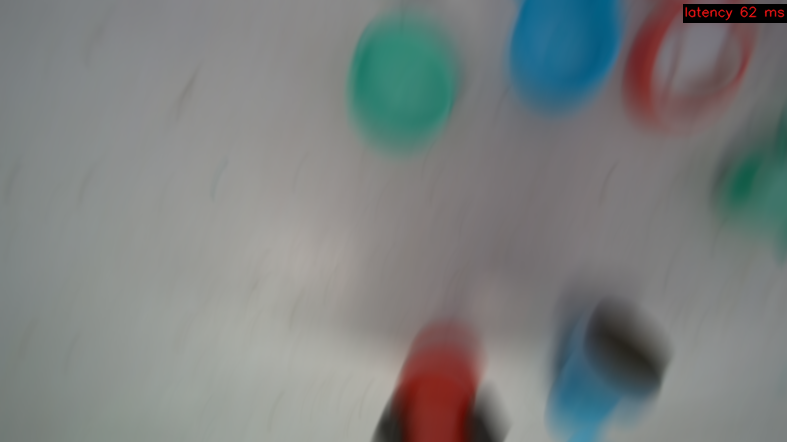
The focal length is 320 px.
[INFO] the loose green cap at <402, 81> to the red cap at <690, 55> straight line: 7.1 cm
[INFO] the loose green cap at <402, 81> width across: 2.7 cm
